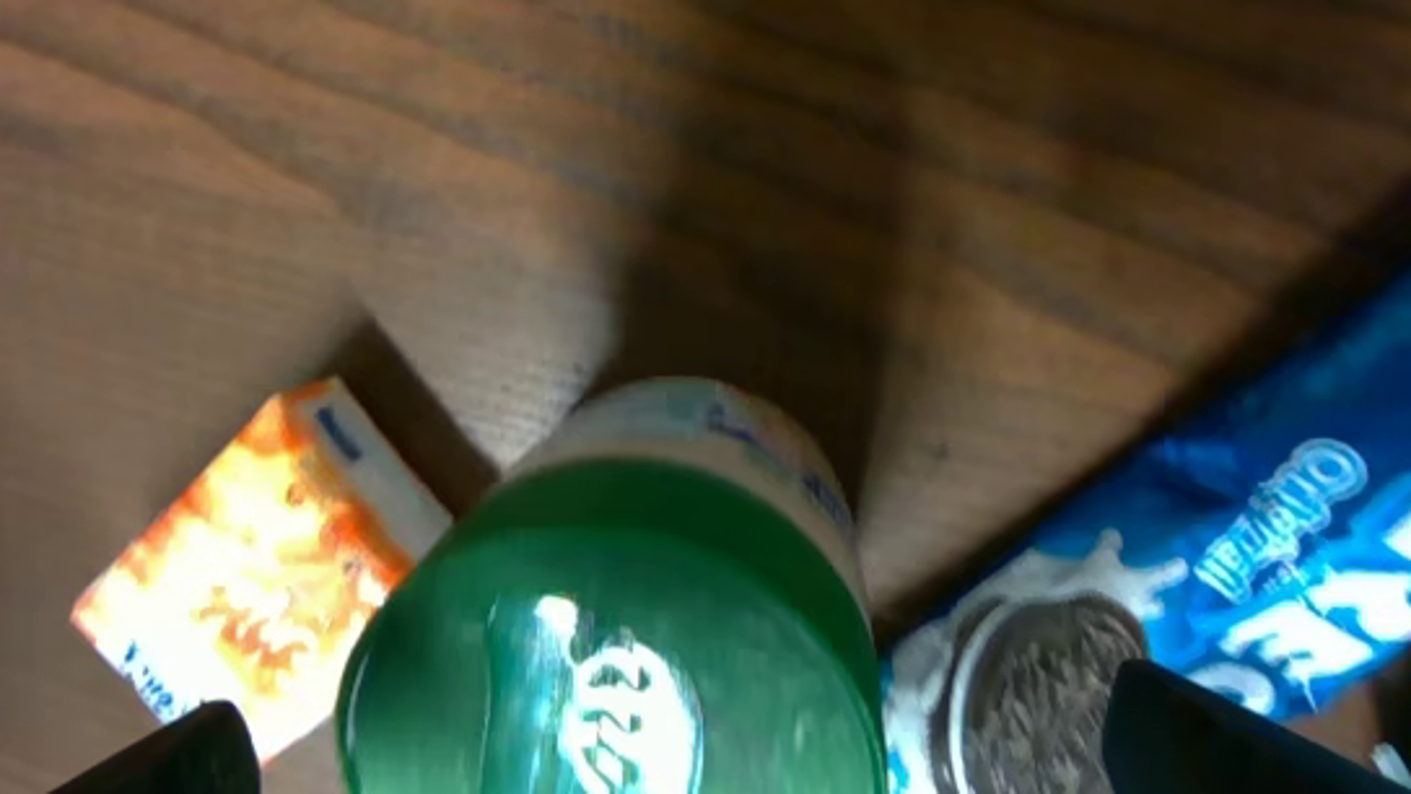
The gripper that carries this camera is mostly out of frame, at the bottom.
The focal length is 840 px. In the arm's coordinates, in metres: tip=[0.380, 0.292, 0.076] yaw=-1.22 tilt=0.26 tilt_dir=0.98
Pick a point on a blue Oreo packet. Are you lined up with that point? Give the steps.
Blue Oreo packet: at (1285, 530)
Spot straight below the gripper: (657, 757)
Gap right in the image ≈ 0.093 m
Gap up in the image ≈ 0.013 m
Image right, in the arm's axes = (cos(yaw), sin(yaw)) = (cos(-1.22), sin(-1.22)) = (0.344, -0.939)
Image up, in the arm's axes = (-sin(yaw), cos(yaw)) = (0.939, 0.344)
Move = gap right * image right + gap up * image up = 0.093 * (0.344, -0.939) + 0.013 * (0.939, 0.344) = (0.044, -0.083) m
New position = tip + move = (0.380, 0.292) + (0.044, -0.083) = (0.424, 0.209) m
Length of the move = sqrt(0.044^2 + (-0.083)^2) = 0.094 m
Lined up (within 0.02 m)? 0.094 >= 0.02, so no
